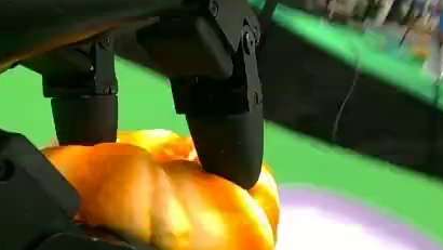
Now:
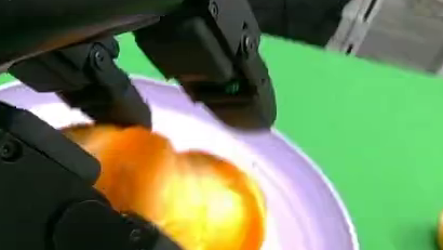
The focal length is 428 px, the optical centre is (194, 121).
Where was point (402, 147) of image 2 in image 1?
out of view
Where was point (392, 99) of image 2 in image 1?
out of view
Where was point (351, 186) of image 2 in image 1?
out of view
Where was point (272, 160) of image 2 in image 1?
out of view
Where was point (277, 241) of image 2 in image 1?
out of view
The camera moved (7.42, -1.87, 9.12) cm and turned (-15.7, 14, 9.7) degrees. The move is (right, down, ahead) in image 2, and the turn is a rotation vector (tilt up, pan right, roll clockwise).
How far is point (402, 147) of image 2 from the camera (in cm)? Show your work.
In image 1: out of view, so can't triangulate
Depth ≈ 35.0 cm
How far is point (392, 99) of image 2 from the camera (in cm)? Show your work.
In image 1: out of view, so can't triangulate
Depth ≈ 44.2 cm
